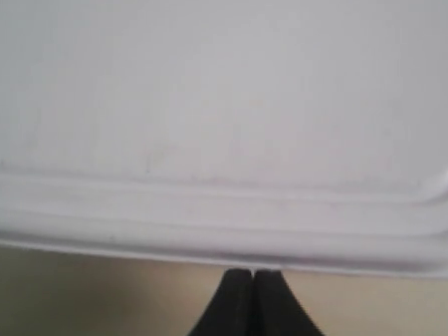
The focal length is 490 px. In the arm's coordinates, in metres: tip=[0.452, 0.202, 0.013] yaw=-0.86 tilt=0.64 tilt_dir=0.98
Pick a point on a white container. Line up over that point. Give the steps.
White container: at (327, 110)
Where the gripper would land: (268, 305)
Error right in the picture ≈ 0.019 m
Error up in the picture ≈ 0.060 m
Picture right, in the arm's axes = (cos(yaw), sin(yaw)) = (cos(-0.86), sin(-0.86)) = (0.652, -0.758)
Picture up, in the arm's axes = (-sin(yaw), cos(yaw)) = (0.758, 0.652)
Move = error right × picture right + error up × picture up = 0.019 × (0.652, -0.758) + 0.060 × (0.758, 0.652) = (0.058, 0.025) m
Goal = tip + move = (0.452, 0.202) + (0.058, 0.025) = (0.510, 0.227) m
Length of the move = √(0.058² + 0.025²) = 0.063 m
Lined up before moving (within 0.02 m)? 0.063 ≥ 0.02, so no
